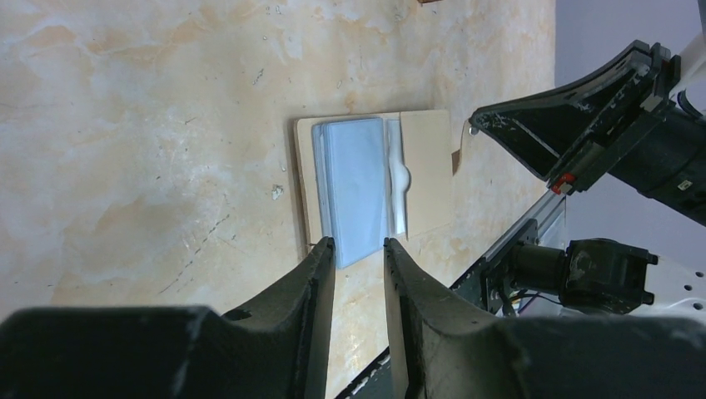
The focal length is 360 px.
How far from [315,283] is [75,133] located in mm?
118

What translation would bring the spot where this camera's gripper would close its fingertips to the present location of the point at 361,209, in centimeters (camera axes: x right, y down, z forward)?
(0.2, -1.3, 9.9)

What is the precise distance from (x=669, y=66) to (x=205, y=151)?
0.910 feet

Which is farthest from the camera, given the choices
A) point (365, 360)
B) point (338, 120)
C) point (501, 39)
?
point (501, 39)

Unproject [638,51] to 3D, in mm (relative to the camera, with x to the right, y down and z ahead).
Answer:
(175, -93, 223)

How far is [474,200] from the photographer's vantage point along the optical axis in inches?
16.33

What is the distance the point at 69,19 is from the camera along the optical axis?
133 millimetres

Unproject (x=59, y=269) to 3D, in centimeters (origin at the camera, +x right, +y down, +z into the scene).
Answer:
(-11.6, 2.7, 13.8)

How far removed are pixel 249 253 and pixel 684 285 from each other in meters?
0.447

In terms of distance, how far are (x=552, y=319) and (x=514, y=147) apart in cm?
28.9

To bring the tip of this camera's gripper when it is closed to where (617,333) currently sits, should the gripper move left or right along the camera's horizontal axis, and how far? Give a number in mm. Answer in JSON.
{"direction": "right", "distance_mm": 23}

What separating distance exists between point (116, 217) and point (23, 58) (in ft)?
0.212

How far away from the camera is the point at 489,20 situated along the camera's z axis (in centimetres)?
40.2

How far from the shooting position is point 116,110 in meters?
0.147

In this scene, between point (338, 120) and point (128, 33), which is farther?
point (338, 120)

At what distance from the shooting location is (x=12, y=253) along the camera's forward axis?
0.419 ft

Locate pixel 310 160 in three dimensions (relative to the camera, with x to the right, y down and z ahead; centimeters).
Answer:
(-2.9, -2.4, 22.1)

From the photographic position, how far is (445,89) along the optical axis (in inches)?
13.49

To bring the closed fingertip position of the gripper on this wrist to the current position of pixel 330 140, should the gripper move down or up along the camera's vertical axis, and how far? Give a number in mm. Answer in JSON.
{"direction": "up", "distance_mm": 56}

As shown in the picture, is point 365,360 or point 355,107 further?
point 365,360

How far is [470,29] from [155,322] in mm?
409

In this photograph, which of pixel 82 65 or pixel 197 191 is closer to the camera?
pixel 82 65

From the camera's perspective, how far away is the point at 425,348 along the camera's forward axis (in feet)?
0.195

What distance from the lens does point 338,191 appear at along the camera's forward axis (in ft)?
0.752

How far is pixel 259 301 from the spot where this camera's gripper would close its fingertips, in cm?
7.0

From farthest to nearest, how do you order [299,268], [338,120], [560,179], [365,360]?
[365,360], [560,179], [338,120], [299,268]

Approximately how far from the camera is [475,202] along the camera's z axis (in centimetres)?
41.8
